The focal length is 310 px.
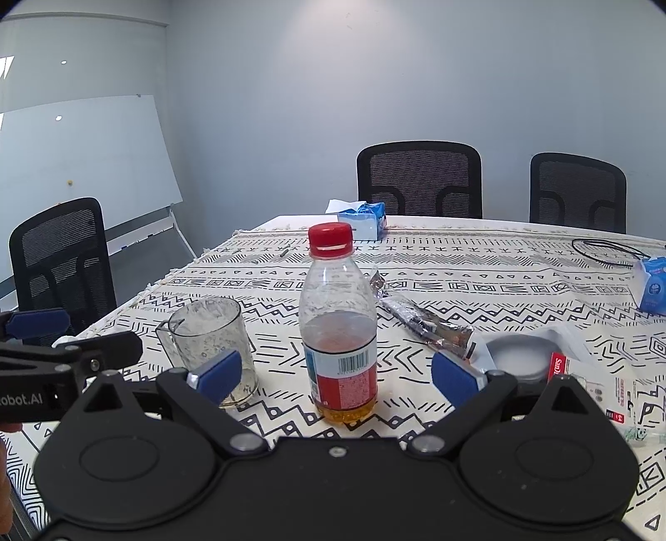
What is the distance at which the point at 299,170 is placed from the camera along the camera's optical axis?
1.819 m

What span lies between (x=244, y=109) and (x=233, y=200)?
2.100 ft

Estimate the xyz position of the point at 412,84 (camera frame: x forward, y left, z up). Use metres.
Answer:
(1.426, -0.412, 1.078)

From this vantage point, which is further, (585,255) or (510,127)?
(510,127)

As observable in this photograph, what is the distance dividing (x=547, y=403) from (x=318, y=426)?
0.234 metres

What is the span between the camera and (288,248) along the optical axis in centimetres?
75.1

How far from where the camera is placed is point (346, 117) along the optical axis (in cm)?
161.3

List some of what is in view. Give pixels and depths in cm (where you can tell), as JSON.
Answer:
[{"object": "foil wrapper", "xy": [421, 321], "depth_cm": 37.0}, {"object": "red-labelled card package", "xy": [585, 383]}, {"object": "white round lid", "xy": [518, 354], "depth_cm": 30.2}, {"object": "red cap", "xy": [330, 237], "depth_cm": 21.4}, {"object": "clear plastic bottle", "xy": [339, 333]}, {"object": "whiteboard", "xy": [79, 167]}]

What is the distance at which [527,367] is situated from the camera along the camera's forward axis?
0.280 meters

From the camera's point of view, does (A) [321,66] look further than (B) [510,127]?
Yes

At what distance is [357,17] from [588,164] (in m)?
1.470

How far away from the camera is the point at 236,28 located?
1.525 metres

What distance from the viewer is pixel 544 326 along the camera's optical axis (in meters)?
0.350

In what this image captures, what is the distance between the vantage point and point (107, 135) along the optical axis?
1366 millimetres

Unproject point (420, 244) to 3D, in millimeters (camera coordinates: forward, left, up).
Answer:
(697, -191, 85)

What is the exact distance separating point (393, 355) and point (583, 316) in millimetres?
299

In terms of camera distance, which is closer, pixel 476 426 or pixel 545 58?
pixel 476 426

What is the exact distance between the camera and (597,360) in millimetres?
264
